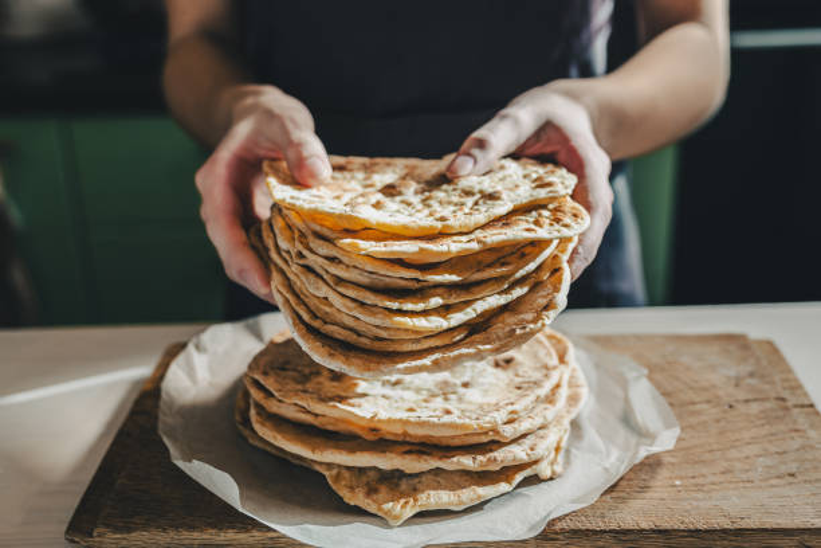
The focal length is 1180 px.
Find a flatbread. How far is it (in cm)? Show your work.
Location: (413, 451)
Edge pixels: (260, 435), (561, 438)
Apparent size = √((561 - 260)² + (438 - 435)²) = 301 px
Physical size ≈ 19.5 cm
Distance from the camera = focal length × physical size / apparent size = 1180 × 19.5 / 301 = 76.4 cm
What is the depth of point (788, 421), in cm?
83.4
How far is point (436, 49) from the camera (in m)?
1.010
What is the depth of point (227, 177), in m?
0.830
